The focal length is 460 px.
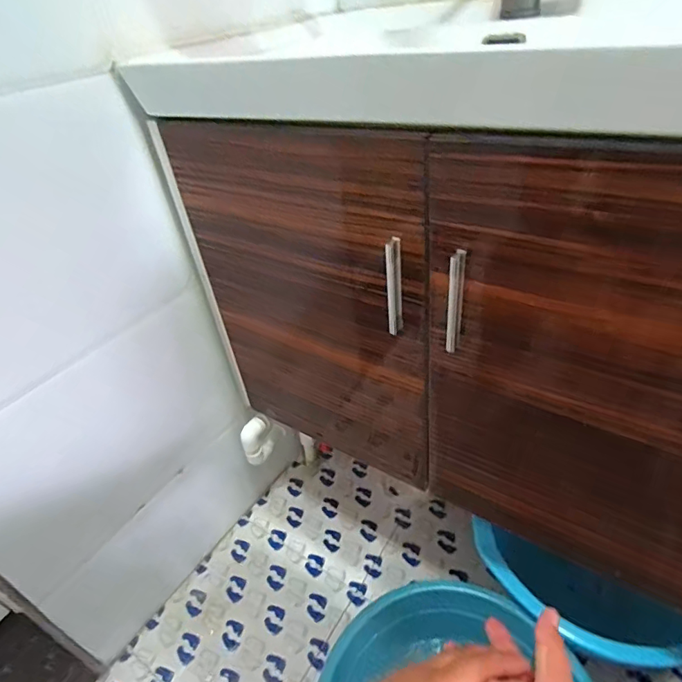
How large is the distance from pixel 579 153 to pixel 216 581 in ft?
3.02

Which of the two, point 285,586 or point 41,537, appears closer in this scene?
point 41,537

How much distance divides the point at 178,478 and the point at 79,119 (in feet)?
1.87

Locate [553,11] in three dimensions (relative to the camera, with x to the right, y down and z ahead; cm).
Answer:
(28.3, -44.0, 60.9)

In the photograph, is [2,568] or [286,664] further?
[286,664]

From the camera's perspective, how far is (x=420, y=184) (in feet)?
1.31

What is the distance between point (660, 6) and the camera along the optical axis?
552 mm

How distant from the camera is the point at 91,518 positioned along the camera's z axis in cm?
69.1

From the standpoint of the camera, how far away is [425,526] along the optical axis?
93.9 centimetres

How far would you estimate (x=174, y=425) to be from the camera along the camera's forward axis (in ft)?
2.48

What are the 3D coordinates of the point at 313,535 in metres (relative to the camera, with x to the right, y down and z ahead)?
(-0.057, 0.405, 0.951)

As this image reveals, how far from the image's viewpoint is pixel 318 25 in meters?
0.71

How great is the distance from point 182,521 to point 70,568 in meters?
0.20

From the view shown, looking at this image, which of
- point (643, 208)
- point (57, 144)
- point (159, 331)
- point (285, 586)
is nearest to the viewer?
point (643, 208)

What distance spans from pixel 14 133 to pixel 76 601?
660mm

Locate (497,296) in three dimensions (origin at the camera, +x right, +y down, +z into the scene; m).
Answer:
(0.156, -0.044, 0.454)

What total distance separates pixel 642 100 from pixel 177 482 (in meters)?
0.83

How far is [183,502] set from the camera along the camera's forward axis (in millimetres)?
834

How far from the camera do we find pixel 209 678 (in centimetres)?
76.5

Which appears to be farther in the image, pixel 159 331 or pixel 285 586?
pixel 285 586

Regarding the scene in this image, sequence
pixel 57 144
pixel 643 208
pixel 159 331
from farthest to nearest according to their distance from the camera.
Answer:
pixel 159 331, pixel 57 144, pixel 643 208

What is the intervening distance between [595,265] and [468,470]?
0.69m

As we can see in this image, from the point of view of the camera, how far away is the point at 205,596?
34.38 inches
